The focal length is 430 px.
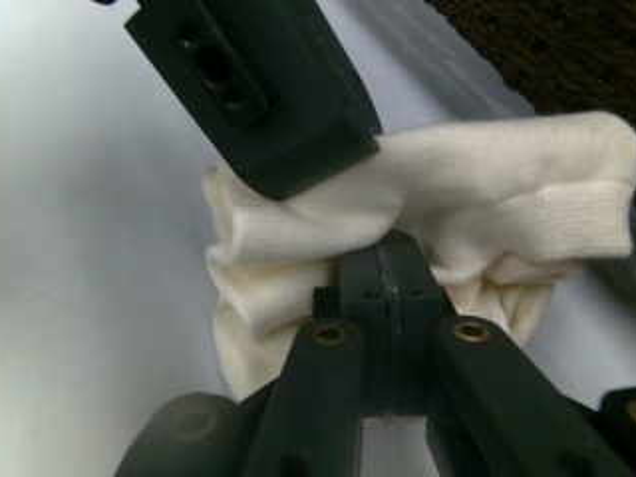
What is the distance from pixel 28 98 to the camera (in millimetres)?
192

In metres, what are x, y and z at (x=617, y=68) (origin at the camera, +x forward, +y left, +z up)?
(0.117, -0.084, 0.048)

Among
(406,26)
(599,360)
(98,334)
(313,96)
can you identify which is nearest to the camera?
(313,96)

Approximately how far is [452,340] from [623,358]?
0.07 meters

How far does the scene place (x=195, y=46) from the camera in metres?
0.07

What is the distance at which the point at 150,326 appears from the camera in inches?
4.99

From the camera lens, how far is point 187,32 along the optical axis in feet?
0.21

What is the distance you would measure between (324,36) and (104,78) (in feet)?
0.50

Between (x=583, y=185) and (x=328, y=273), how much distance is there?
0.05 meters

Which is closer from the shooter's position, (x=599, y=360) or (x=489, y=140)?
(x=489, y=140)

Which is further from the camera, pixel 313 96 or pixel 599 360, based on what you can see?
pixel 599 360

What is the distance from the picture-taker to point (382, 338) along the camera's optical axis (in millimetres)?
70

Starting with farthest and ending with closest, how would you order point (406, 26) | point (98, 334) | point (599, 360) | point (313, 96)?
point (406, 26), point (98, 334), point (599, 360), point (313, 96)

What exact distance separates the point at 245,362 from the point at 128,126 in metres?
0.12

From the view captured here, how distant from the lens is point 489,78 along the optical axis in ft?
0.54

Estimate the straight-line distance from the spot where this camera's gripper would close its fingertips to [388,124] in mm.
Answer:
70

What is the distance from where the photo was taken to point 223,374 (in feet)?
0.37

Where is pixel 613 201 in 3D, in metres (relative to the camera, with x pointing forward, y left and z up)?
(0.068, -0.048, 0.006)

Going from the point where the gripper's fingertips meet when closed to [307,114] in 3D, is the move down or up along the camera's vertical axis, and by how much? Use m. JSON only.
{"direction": "up", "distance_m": 0.026}

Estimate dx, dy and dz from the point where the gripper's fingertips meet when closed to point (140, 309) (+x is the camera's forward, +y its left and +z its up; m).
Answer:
(0.018, 0.066, -0.015)

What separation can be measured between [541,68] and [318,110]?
0.357 ft

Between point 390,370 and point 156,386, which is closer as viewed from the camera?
point 390,370

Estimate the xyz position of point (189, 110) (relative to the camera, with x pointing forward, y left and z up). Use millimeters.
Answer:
(72, 21, 21)

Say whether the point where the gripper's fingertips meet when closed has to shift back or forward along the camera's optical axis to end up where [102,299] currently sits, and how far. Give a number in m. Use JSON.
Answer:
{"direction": "forward", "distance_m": 0.022}

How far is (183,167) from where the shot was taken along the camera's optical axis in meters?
0.16

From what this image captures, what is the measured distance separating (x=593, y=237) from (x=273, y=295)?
0.06m

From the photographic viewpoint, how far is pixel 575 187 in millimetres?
69
